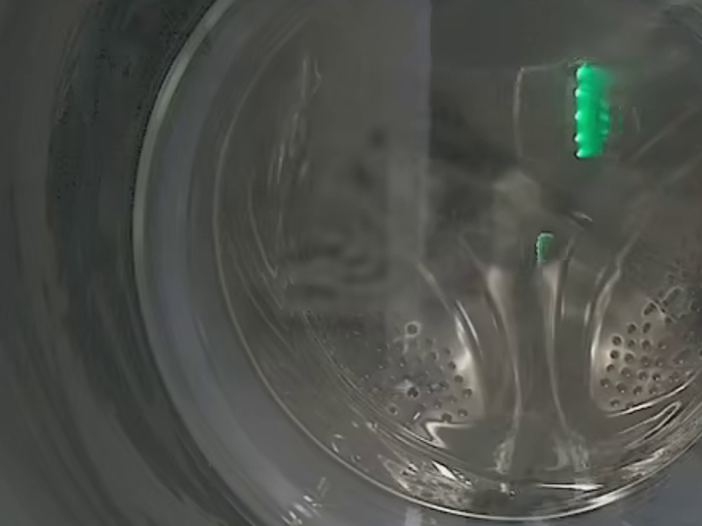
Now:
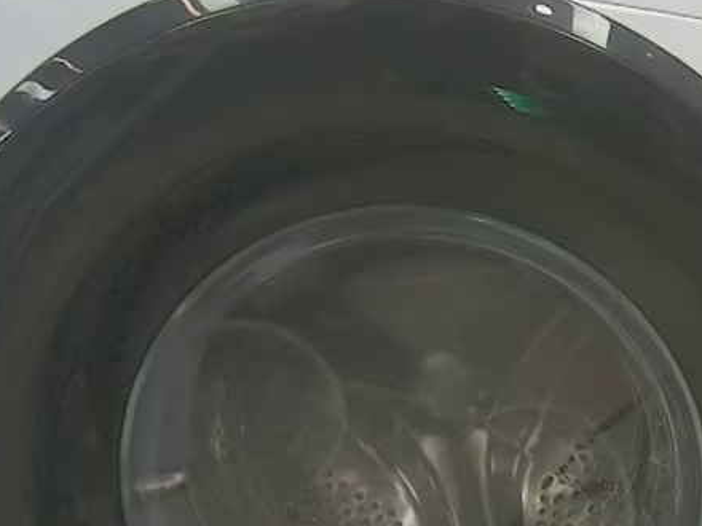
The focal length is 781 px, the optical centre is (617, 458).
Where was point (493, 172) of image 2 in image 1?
out of view
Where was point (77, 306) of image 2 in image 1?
[81, 12]
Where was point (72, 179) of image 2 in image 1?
out of view
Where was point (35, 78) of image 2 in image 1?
out of view
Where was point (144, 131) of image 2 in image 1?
out of view
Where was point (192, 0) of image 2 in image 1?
out of view
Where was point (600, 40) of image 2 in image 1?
out of view
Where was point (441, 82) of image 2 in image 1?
out of view
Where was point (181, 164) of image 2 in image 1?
out of view
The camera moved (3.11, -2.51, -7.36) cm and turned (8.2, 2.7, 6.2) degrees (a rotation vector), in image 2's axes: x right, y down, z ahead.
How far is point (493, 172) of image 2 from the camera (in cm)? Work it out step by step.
In image 1: out of view, so can't triangulate
Estimated depth ≈ 34.2 cm
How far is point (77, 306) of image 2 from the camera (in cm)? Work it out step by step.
In image 1: (81, 12)
Lens distortion: too large to triangulate
Estimated depth ≈ 33.1 cm
